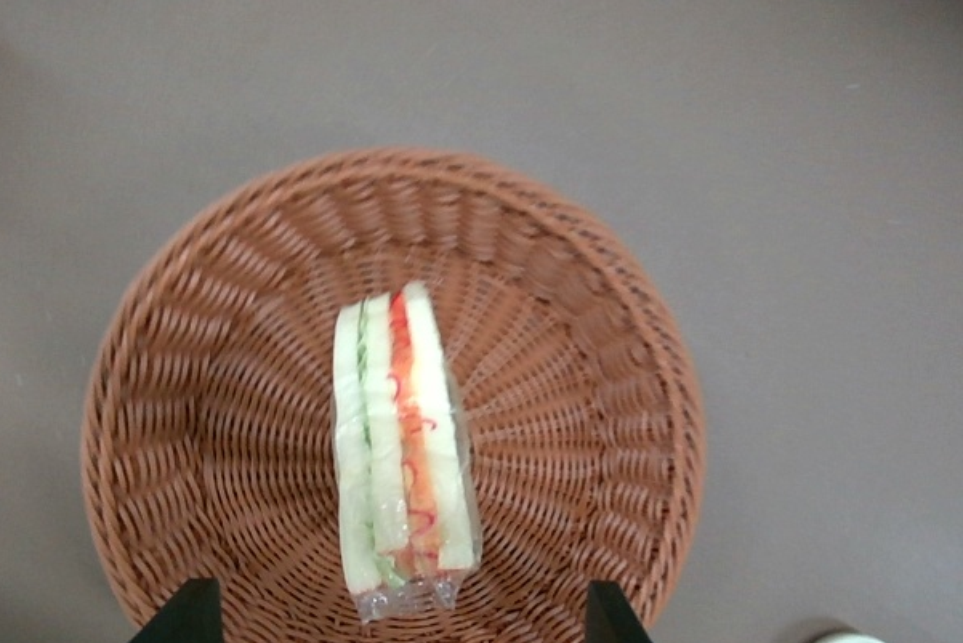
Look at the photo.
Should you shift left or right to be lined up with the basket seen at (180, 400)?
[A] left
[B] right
A
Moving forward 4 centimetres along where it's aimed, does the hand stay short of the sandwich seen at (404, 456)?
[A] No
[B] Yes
B
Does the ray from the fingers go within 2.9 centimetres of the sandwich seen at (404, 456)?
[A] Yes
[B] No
A
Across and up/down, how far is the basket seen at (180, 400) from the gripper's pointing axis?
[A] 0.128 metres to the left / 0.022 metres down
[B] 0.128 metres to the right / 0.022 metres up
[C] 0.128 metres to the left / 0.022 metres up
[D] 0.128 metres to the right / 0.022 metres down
C
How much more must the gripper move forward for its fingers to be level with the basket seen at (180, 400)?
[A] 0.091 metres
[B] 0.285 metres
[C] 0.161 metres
C
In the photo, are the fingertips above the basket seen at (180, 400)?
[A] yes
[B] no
B
